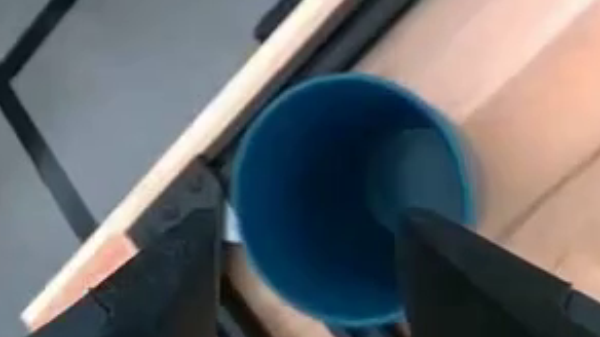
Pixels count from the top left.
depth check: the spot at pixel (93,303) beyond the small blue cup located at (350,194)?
Nope
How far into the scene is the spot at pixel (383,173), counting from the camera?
30.7 cm
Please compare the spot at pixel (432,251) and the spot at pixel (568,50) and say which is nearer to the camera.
The spot at pixel (432,251)
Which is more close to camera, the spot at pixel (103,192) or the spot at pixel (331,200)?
The spot at pixel (331,200)
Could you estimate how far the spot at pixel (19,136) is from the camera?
171.8 cm
